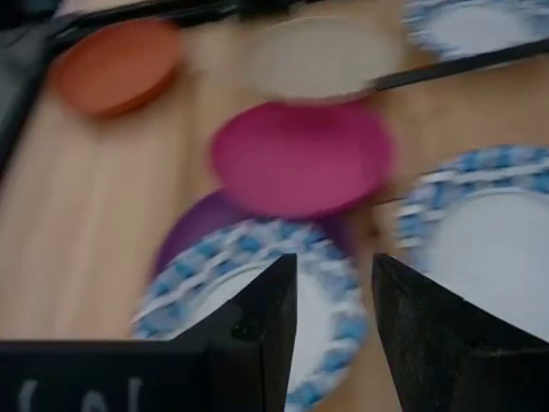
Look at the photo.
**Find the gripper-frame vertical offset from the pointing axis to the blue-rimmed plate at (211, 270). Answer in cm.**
down: 11.6 cm

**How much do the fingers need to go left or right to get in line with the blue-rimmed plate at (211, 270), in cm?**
left: 10.0 cm

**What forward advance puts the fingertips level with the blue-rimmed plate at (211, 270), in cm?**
20.9 cm

